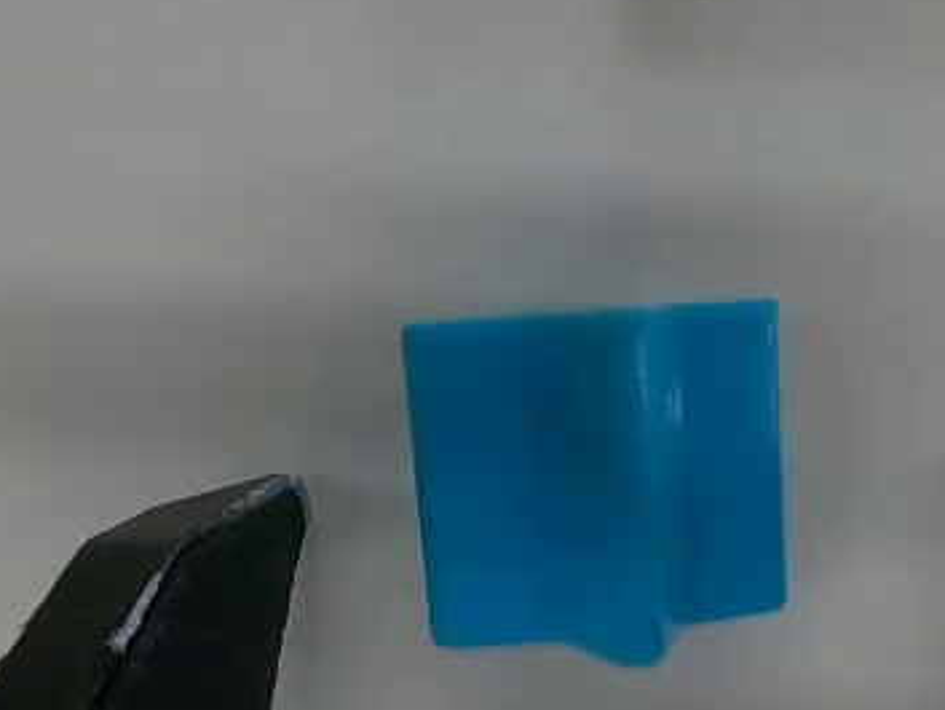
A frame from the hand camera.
<question>Can I get the width of the blue block (mm)? Format: JSON</question>
<answer>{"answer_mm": 33}</answer>
<question>Tell me the distance from the viewpoint to the blue block. (in mm) Format: JSON</question>
<answer>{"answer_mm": 89}</answer>
